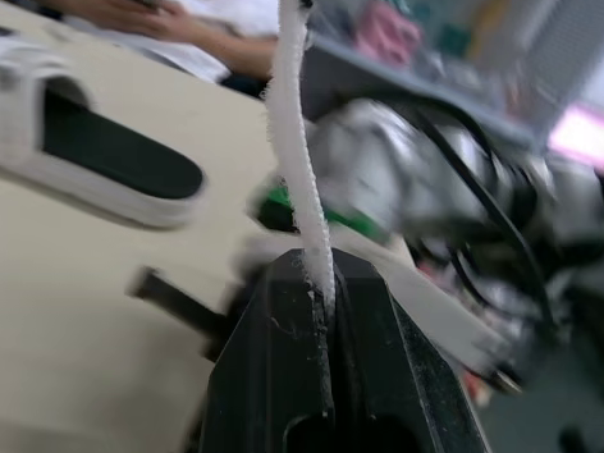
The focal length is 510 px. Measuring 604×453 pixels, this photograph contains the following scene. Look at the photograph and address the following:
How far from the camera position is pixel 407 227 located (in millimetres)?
231

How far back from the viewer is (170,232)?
35.0cm

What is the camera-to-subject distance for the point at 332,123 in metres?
0.224

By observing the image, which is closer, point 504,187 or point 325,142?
point 325,142

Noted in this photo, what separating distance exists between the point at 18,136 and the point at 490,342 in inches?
11.54

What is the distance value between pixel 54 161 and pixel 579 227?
33.2 cm

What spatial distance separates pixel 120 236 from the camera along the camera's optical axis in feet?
1.064

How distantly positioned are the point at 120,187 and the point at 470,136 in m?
0.215

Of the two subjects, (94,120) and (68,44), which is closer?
(94,120)

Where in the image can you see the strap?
(293, 113)

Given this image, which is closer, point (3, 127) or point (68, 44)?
point (3, 127)

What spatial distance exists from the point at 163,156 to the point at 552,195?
26.6 centimetres

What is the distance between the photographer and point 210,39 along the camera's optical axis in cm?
100.8

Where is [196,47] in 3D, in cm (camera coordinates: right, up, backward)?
(-21.2, 35.6, -98.9)

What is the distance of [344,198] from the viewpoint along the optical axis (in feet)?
0.689

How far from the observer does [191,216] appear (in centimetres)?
36.2

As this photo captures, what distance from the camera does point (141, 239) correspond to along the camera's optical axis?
329 millimetres

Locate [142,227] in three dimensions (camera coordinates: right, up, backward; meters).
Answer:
(-0.111, -0.001, -0.342)
